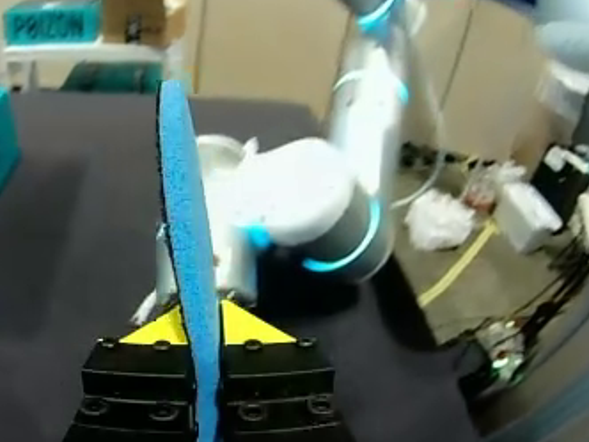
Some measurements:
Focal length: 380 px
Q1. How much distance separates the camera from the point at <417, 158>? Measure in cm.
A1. I'd estimate 249.9 cm.

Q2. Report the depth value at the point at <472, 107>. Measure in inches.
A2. Around 92.1 in.

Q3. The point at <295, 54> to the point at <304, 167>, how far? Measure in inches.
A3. roughly 73.1 in

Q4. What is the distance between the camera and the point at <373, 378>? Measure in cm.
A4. Roughly 42.2 cm.

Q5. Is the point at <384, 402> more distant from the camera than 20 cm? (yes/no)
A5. Yes.

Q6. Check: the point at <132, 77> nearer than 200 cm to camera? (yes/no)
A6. Yes.

